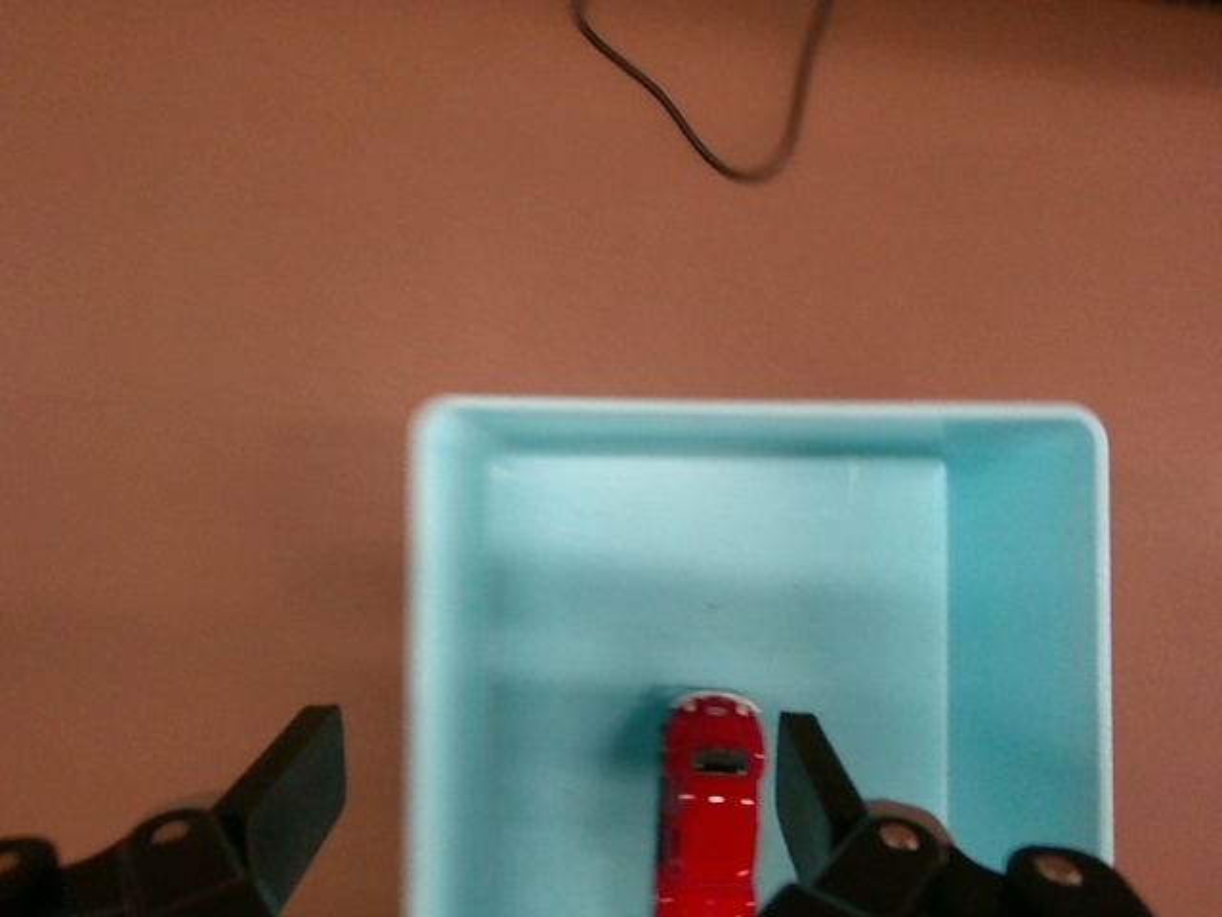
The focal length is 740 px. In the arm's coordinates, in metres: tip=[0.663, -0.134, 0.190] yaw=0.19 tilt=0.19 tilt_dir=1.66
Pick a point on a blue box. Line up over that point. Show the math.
Blue box: at (881, 568)
Going straight down, the gripper lands at: (582, 615)
Error right in the picture: about 0.143 m
Error up in the picture: about 0.019 m
Picture right, in the arm's axes = (cos(yaw), sin(yaw)) = (cos(0.19), sin(0.19)) = (0.982, 0.189)
Picture up, in the arm's axes = (-sin(yaw), cos(yaw)) = (-0.189, 0.982)
Move = error right * picture right + error up * picture up = 0.143 * (0.982, 0.189) + 0.019 * (-0.189, 0.982) = (0.137, 0.046) m
Target = tip + move = (0.663, -0.134) + (0.137, 0.046) = (0.800, -0.088) m
Length of the move = sqrt(0.137^2 + 0.046^2) = 0.145 m
Lined up before the move (within 0.02 m)? 0.145 >= 0.02, so no
